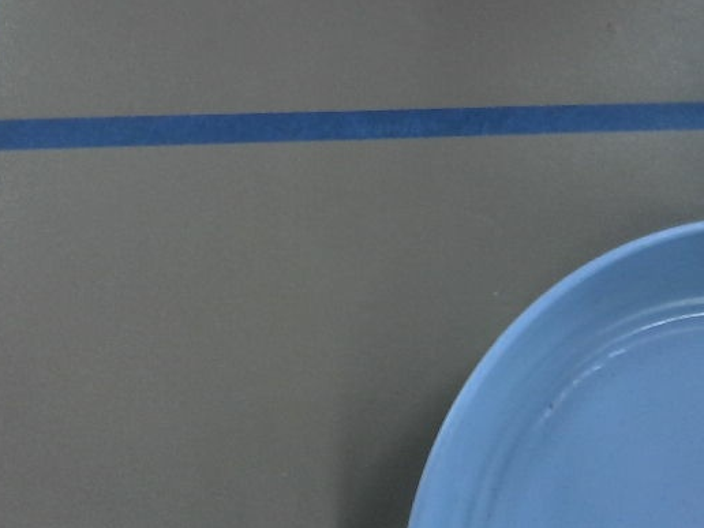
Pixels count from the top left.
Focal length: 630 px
- Could you check which is nearer to the camera, the spot at x=600, y=142 or the spot at x=680, y=513?
- The spot at x=680, y=513.
- Quick one: depth of the spot at x=600, y=459 in cm?
- 17.3 centimetres.
- Can you tell how far the spot at x=363, y=194 is from the camera in cm?
- 19.4 centimetres.
- Give me the depth of the spot at x=231, y=478. [cm]
- 17.4 centimetres.
- What is the distance between the camera and the spot at x=532, y=197 in cm?
- 19.5 centimetres.
